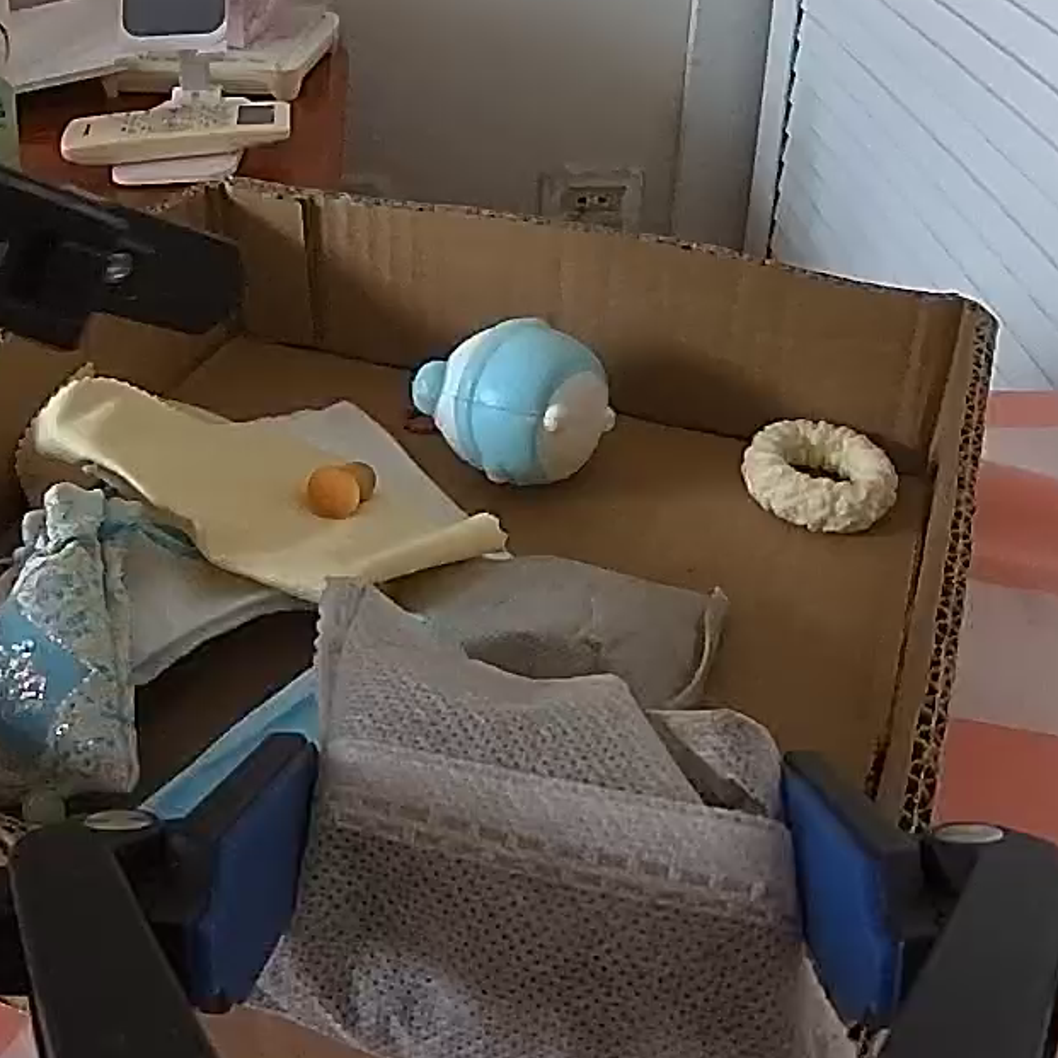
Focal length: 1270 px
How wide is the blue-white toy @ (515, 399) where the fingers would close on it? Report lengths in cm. The physical width of the blue-white toy @ (515, 399) comes out to 4.6 cm.
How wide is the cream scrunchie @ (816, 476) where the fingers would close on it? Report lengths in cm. The physical width of the cream scrunchie @ (816, 476) comes out to 4.6 cm.
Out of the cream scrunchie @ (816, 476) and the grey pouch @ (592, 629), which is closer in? Weighing the cream scrunchie @ (816, 476) against the grey pouch @ (592, 629) for camera distance, the nearer is the grey pouch.
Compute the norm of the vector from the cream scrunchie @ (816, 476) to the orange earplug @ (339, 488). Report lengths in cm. In the real scene, the cream scrunchie @ (816, 476) and the orange earplug @ (339, 488) are separated by 14.3 cm, point to point.
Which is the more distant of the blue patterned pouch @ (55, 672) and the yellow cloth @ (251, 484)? When the blue patterned pouch @ (55, 672) and the yellow cloth @ (251, 484) are compared by camera distance, the farther is the yellow cloth.
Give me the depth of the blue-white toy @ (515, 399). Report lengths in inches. In camera coordinates, the blue-white toy @ (515, 399) has a depth of 13.1 in.
